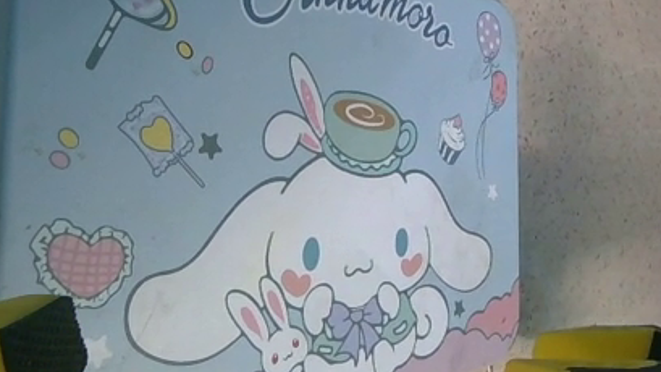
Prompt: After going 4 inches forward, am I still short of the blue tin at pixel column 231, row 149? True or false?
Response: False.

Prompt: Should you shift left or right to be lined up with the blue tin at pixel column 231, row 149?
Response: Left.

